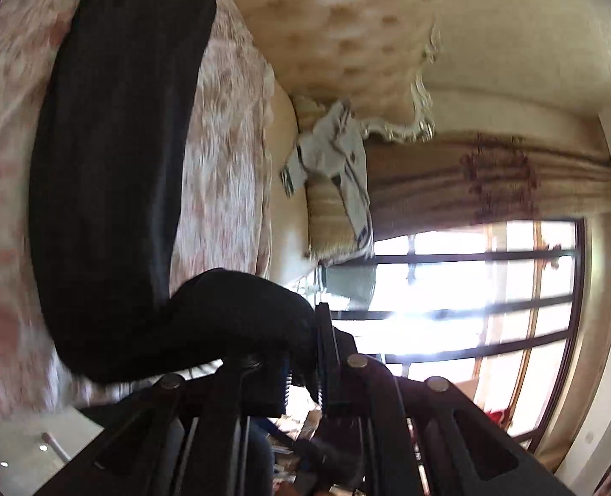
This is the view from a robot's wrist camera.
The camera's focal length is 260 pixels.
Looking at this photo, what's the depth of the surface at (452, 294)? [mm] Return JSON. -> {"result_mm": 1415}
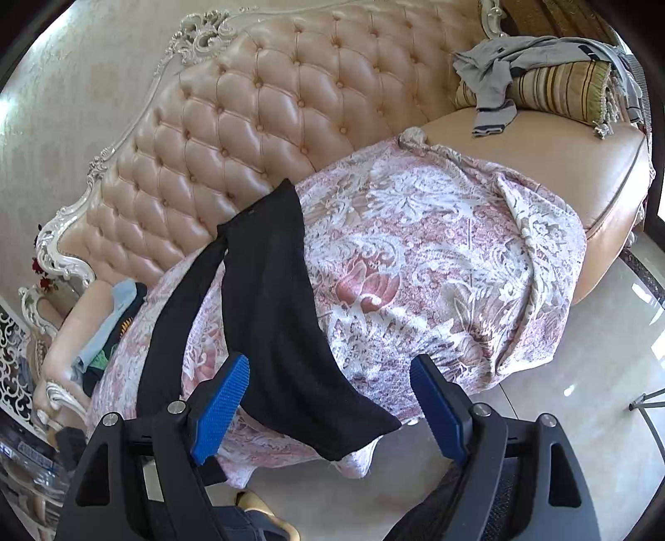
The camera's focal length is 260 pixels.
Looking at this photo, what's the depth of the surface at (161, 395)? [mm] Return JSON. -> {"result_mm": 310}
